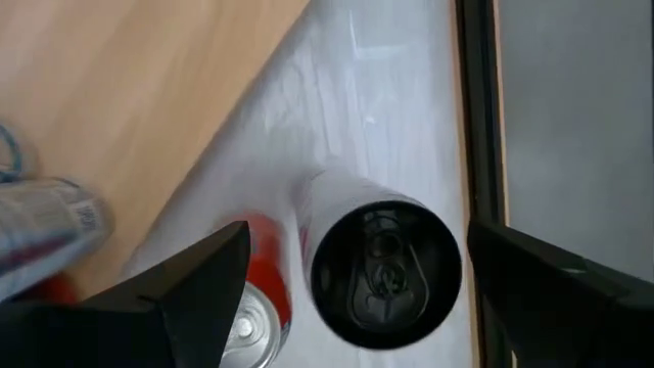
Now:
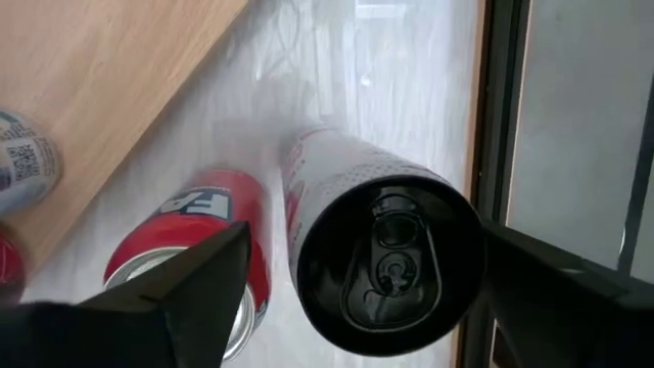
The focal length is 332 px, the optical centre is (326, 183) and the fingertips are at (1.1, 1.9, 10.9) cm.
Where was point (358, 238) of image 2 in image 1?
[355, 253]
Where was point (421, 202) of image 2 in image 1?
[402, 221]
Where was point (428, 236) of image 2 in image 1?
[411, 248]
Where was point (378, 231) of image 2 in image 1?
[369, 247]
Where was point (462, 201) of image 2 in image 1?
[435, 218]
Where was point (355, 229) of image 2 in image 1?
[352, 248]
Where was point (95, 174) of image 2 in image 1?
[140, 225]
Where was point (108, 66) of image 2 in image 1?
[147, 137]
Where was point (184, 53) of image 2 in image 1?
[208, 121]
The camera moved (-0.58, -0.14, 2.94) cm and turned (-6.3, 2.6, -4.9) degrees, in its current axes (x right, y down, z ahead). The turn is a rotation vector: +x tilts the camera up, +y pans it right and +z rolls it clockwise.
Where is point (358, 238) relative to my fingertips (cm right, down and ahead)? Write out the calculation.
In image 1: (355, 253)
Lens distortion: small
With the camera's turn undone = (355, 253) rotated by (6.3, -2.6, 4.9) degrees = (335, 217)
Disparity in x = 335 − 358 = -23 px
Pixels from centre = 335 − 326 = 9 px
Depth = (focal length × move right − pixels from centre × move ahead) ÷ disparity = (332 × (-0.58) − 9 × 2.94) ÷ (-23) = (-192.56 − 26.46) ÷ (-23) = -219.02 ÷ (-23) = 9.5 cm
Right of the camera = (x − centre x) × depth ÷ focal length = (358 − 326) × 9.5 ÷ 332 = 0.9 cm
Down from the camera = (y − centre y) × depth ÷ focal length = (238 − 183) × 9.5 ÷ 332 = 1.6 cm
From the fingertips = (right, down, depth) − fingertips = (0.9, 1.6, 9.5) − (1.1, 1.9, 10.9) = (-0.2, -0.3, -1.4) cm
Between the fingers? yes
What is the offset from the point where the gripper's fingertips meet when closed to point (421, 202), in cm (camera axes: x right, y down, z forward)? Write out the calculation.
In image 1: (402, 221)
Lens distortion: small
With the camera's turn undone = (402, 221) rotated by (6.3, -2.6, 4.9) degrees = (384, 190)
Disparity in x = 384 − 421 = -37 px
Pixels from centre = 384 − 326 = 58 px
Depth = (focal length × move right − pixels from centre × move ahead) ÷ disparity = (332 × (-0.58) − 58 × 2.94) ÷ (-37) = (-192.56 − 170.52) ÷ (-37) = -363.08 ÷ (-37) = 9.8 cm
Right of the camera = (x − centre x) × depth ÷ focal length = (421 − 326) × 9.8 ÷ 332 = 2.8 cm
Down from the camera = (y − centre y) × depth ÷ focal length = (202 − 183) × 9.8 ÷ 332 = 0.6 cm
From the fingertips = (right, down, depth) − fingertips = (2.8, 0.6, 9.8) − (1.1, 1.9, 10.9) = (1.7, -1.3, -1.1) cm
Between the fingers? maybe
